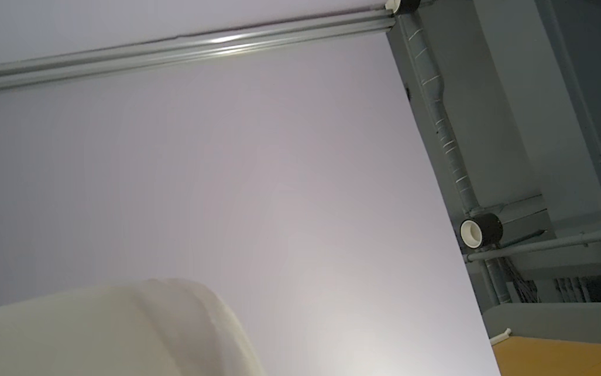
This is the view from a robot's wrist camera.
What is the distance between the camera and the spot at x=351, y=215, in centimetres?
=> 69 centimetres.
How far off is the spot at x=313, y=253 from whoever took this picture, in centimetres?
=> 65 centimetres.
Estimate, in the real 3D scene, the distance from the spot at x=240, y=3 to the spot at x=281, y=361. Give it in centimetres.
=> 52 centimetres.
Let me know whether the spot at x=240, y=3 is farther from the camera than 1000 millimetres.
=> No.
